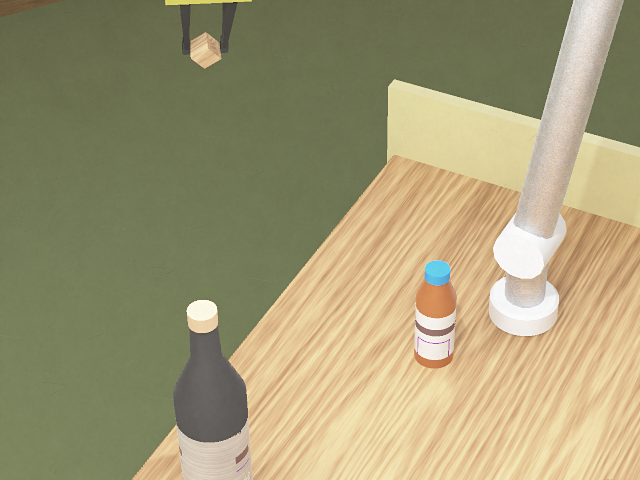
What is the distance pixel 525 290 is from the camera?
1.806 metres

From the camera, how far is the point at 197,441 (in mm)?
1512

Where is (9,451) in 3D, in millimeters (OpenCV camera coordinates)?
(-582, 397, 2750)

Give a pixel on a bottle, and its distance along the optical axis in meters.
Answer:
(435, 317), 1.740 meters

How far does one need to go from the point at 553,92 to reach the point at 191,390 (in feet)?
1.694

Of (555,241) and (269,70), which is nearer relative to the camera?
(555,241)

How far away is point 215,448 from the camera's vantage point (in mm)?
1516

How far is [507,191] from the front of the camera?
205.9 cm

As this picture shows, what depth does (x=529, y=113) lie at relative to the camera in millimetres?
3551

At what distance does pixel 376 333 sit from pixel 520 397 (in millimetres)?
204

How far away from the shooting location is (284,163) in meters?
3.416

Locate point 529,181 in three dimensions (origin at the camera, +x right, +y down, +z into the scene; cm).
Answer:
(24.4, -6.8, 170.6)

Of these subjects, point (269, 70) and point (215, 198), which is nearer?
point (215, 198)

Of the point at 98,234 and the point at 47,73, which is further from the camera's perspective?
the point at 47,73

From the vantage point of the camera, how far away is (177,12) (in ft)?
12.911

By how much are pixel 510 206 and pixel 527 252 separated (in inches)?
11.42

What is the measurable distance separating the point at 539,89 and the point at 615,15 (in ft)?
6.937

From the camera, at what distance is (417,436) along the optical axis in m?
1.712
